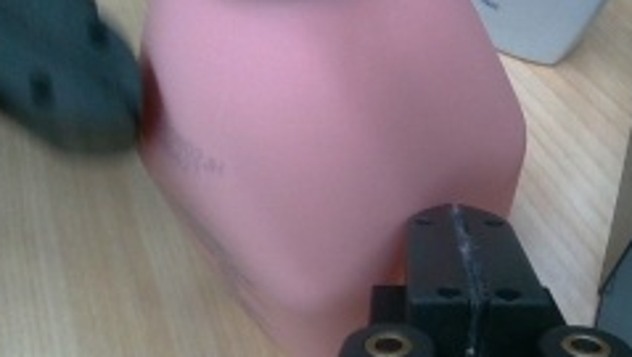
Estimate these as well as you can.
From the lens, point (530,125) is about 7.9 in away.
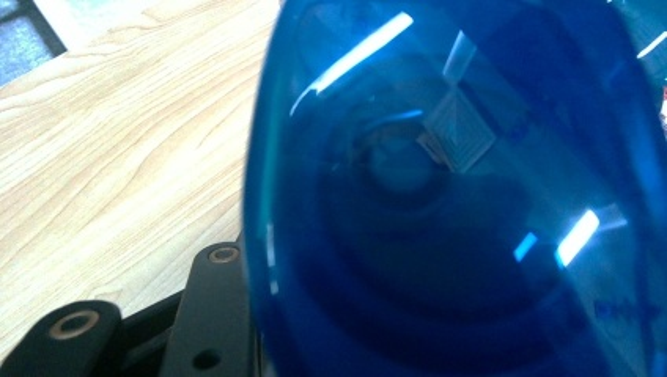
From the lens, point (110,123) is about 9.3 in away.
